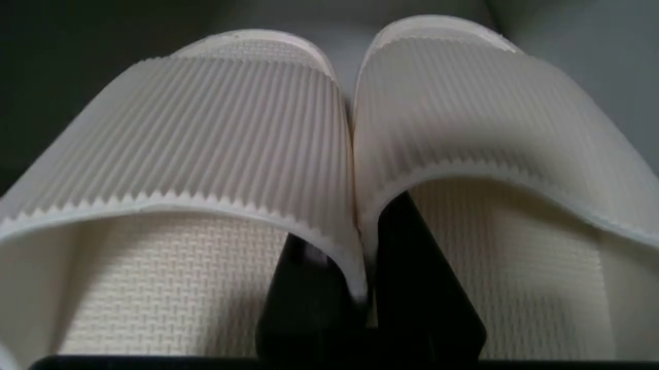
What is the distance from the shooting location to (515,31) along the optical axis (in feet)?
0.803

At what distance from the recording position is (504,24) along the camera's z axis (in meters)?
0.258

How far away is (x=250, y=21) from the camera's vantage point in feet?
0.821

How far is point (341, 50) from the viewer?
0.233 metres

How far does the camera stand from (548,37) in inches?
8.30

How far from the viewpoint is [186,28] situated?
24.0 cm
